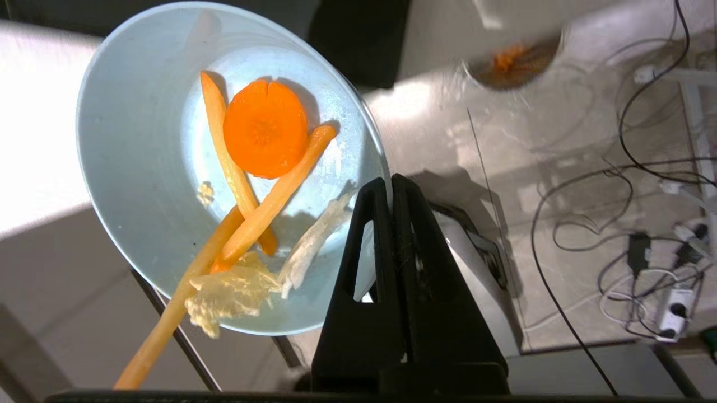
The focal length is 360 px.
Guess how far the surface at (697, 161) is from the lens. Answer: About 97.2 cm.
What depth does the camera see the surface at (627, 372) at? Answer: The camera is 118.2 cm from the surface at (627, 372).
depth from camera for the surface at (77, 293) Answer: 83.3 cm from the camera.
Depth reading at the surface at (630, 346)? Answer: Estimated at 125.7 cm.
